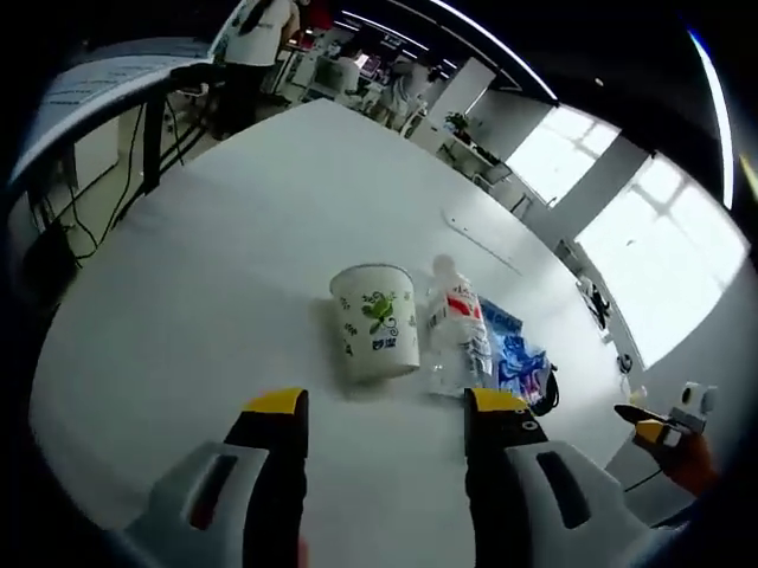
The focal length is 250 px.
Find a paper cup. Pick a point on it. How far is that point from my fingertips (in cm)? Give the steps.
Where the fingertips would meet: at (382, 378), depth ≈ 12.4 cm
Paper cup: at (372, 295), depth ≈ 18.6 cm
Ahead = object depth − fingertip depth = 18.6 − 12.4 = 6.2 cm
Right of the fingertips ≈ -0.8 cm
Down from the fingertips ≈ -4.0 cm
Total distance = √(ahead² + right² + down²) = √(6.2² + (-0.8)² + (-4.0)²) = 7.4 cm
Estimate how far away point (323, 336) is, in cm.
20.6
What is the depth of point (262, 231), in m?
0.237
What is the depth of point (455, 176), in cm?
89.6
